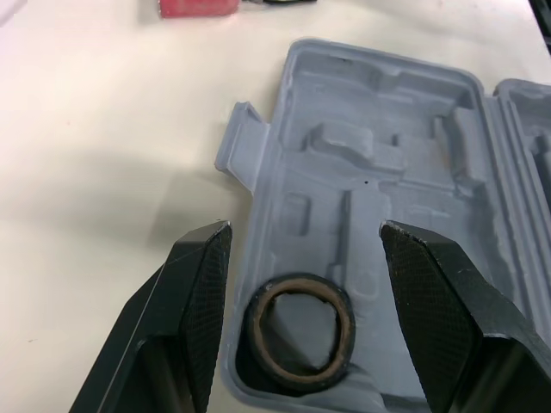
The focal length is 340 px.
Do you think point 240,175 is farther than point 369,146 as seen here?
No

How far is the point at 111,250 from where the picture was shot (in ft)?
0.475

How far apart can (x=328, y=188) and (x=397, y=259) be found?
0.071m

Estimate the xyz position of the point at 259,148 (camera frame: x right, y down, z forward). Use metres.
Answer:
(-0.008, -0.026, 0.155)

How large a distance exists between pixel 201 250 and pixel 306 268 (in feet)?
0.238

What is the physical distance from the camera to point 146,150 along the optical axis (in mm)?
174

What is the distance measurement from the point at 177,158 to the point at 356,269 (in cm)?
10.3

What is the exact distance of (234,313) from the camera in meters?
0.125

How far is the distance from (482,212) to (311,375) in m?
0.116

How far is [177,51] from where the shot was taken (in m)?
0.216

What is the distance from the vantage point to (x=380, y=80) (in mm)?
204

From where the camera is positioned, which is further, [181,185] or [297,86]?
[297,86]

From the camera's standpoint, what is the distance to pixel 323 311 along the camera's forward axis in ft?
0.432

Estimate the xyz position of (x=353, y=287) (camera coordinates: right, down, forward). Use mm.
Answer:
(31, 34, 138)

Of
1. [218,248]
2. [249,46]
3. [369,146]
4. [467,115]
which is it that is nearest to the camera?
[218,248]

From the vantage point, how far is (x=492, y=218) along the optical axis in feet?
0.537

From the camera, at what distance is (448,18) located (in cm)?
27.7

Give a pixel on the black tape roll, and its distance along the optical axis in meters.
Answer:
(298, 331), 0.127 meters
